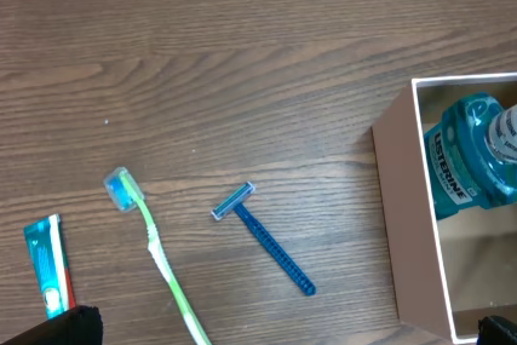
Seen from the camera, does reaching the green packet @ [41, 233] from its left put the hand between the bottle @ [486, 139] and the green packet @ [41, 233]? no
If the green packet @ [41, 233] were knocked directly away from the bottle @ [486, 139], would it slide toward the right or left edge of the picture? left
